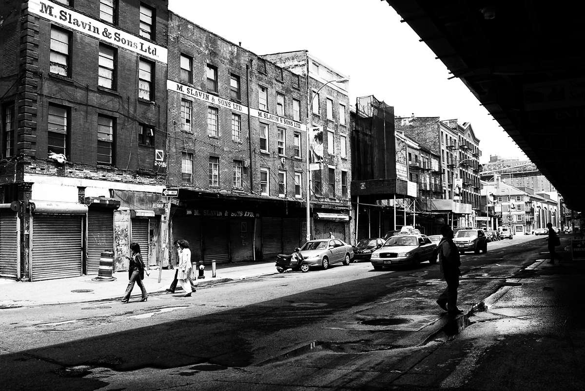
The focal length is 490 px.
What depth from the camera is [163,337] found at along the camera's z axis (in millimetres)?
8391

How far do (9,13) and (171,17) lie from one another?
809 centimetres

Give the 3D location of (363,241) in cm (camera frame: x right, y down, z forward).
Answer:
(459, 300, 3175)

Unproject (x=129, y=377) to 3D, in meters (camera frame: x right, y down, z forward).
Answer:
(-2.02, 2.25, 6.07)

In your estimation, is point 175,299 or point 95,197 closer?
point 175,299

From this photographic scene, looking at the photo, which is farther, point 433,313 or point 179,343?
point 433,313

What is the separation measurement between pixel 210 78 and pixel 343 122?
57.3 feet

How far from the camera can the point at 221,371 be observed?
6.25m

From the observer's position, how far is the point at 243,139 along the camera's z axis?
30.0 meters

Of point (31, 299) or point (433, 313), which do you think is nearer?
point (433, 313)

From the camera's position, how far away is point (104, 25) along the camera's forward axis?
21.7m

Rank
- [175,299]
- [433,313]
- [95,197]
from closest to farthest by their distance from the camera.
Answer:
[433,313] → [175,299] → [95,197]

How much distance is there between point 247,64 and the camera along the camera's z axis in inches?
1215

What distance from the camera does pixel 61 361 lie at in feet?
22.6

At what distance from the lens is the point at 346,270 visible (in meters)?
22.7

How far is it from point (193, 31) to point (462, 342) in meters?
24.0

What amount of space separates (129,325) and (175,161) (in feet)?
53.7

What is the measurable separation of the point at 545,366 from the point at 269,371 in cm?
341

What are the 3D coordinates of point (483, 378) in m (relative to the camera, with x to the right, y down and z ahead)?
(2.16, 2.07, 5.55)

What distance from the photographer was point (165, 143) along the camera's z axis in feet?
80.4

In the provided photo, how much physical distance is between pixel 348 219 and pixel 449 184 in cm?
3903

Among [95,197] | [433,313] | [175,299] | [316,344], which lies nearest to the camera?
[316,344]

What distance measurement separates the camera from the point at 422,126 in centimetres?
7125
